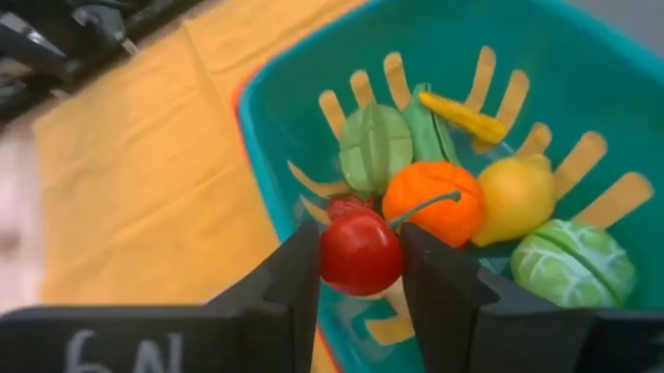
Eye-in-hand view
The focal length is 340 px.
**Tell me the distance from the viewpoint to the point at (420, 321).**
3.5 inches

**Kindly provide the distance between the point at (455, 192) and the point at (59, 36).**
18.6 inches

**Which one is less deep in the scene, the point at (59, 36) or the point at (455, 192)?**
the point at (455, 192)

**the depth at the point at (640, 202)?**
6.1 inches

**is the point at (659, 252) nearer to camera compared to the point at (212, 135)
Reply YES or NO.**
YES

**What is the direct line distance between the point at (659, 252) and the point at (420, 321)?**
5.5 inches

